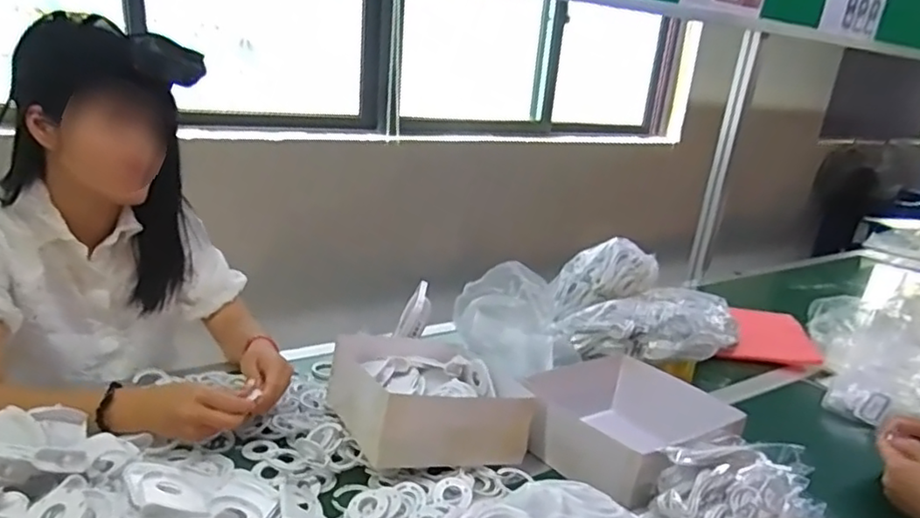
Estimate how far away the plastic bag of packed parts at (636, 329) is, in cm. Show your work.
Edges: (557, 328), (737, 323)
Physical span: about 29.9 cm
Apparent span = sqrt((737 - 557)^2 + (328 - 323)^2) = 180 px
Focal length: about 630 px
Distance from the camera = focal length * physical span / apparent span = 630 * 29.9 / 180 = 104.7 cm
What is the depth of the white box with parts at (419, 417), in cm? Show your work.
Edges: (327, 398), (533, 416)
Physical span: about 27.0 cm
Apparent span = sqrt((533 - 327)^2 + (416 - 398)^2) = 207 px
Distance from the camera = focal length * physical span / apparent span = 630 * 27.0 / 207 = 82.2 cm
